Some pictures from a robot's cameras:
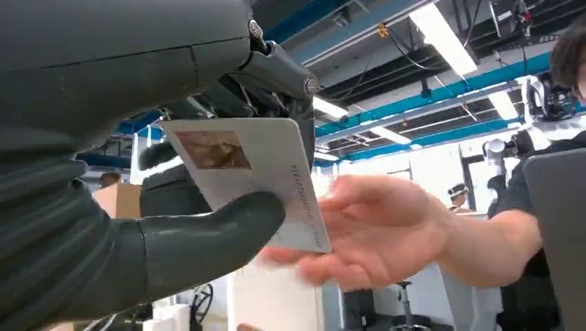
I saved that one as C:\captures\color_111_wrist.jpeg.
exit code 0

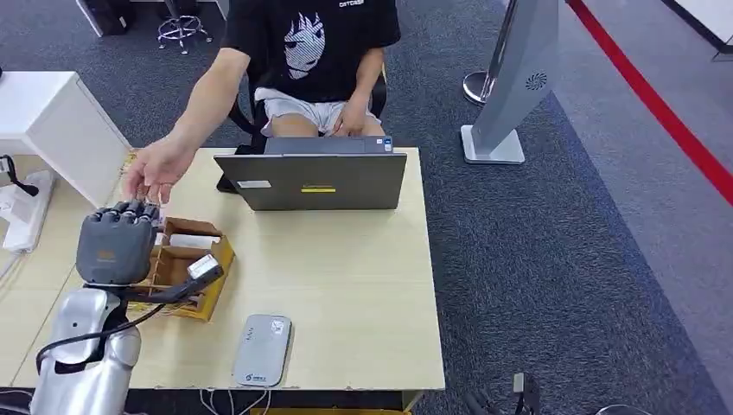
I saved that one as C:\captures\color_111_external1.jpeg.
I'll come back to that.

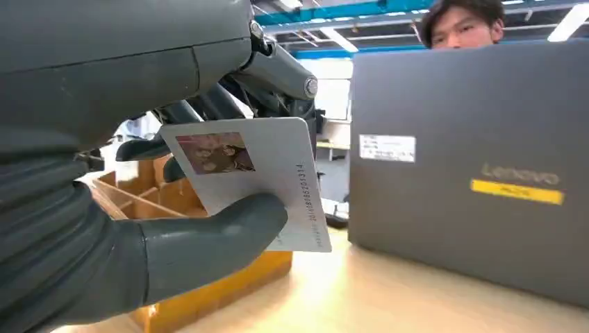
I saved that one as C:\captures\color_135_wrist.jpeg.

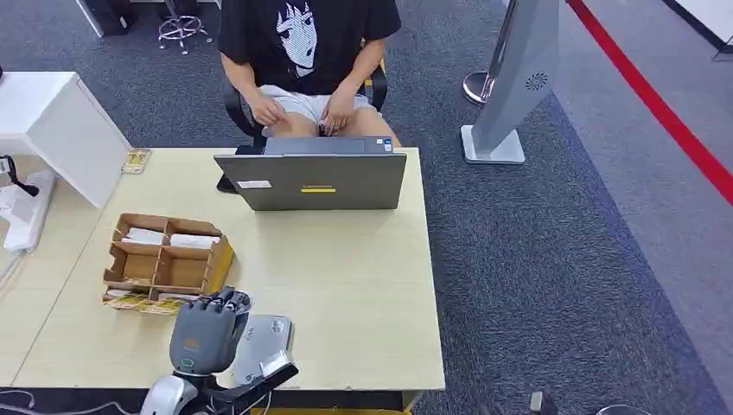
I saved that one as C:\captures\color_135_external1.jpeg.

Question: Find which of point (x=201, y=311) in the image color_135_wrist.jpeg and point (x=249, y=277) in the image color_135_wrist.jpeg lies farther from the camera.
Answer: That's point (x=249, y=277) in the image color_135_wrist.jpeg.

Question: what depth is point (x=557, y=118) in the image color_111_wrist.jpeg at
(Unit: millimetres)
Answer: It's about 1599mm away.

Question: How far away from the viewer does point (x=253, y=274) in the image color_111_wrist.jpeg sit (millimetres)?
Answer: About 478mm.

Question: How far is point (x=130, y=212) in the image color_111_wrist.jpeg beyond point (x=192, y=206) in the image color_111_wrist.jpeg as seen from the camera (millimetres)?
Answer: Point (x=130, y=212) in the image color_111_wrist.jpeg sits 226mm further back.

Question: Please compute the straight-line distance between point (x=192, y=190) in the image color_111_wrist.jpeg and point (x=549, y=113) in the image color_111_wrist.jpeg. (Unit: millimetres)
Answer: ~1912mm

